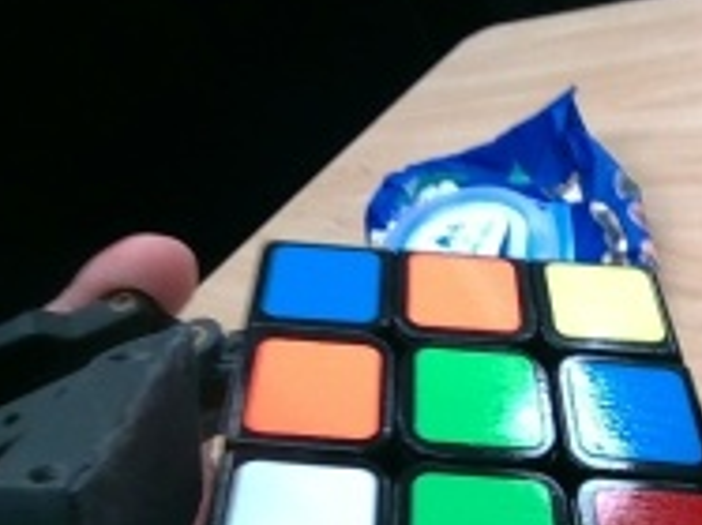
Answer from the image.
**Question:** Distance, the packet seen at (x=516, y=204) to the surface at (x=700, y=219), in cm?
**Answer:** That's roughly 7.6 cm.

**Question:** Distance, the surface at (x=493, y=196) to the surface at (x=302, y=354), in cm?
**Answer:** That's roughly 27.7 cm.

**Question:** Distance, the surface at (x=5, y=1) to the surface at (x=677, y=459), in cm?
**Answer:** That's roughly 104.2 cm.

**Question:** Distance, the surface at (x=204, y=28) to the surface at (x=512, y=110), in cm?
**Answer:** That's roughly 74.2 cm.

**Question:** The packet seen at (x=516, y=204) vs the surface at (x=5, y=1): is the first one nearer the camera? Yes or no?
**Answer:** Yes

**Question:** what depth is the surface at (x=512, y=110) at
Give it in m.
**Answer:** Approximately 0.511 m.

